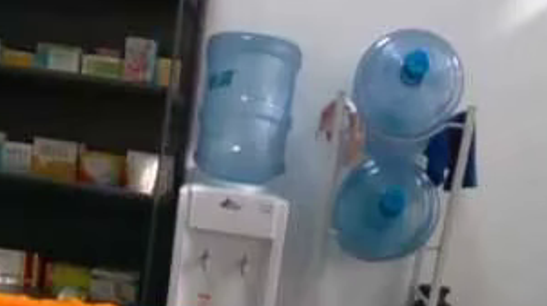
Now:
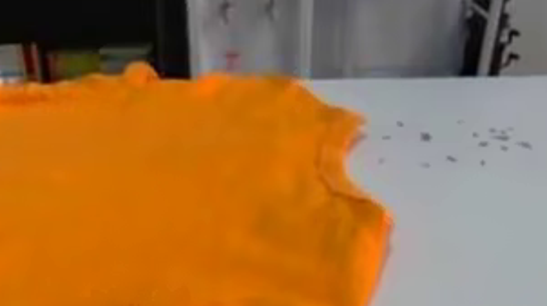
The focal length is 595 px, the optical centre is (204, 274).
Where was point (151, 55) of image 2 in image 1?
[137, 282]
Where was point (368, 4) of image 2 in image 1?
[331, 275]
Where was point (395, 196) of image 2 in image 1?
out of view
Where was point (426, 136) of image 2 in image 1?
out of view
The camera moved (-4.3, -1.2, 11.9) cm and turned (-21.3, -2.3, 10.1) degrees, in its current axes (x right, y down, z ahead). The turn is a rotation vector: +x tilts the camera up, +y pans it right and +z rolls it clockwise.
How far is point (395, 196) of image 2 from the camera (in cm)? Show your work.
Match in image 1: out of view, so can't triangulate
Estimated depth ≈ 37.3 cm
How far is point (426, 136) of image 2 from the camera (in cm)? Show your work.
Match in image 1: out of view, so can't triangulate
Estimated depth ≈ 45.1 cm
